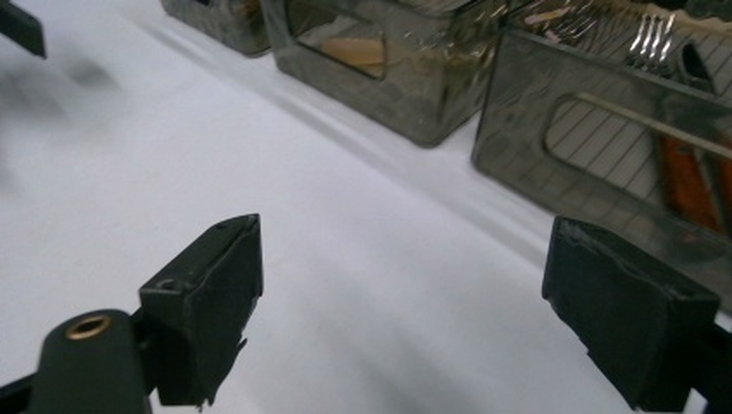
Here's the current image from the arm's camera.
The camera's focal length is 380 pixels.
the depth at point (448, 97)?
198 mm
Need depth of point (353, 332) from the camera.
149 mm
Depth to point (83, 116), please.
259 mm
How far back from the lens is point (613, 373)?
73 mm
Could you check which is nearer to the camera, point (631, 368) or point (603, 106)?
point (631, 368)
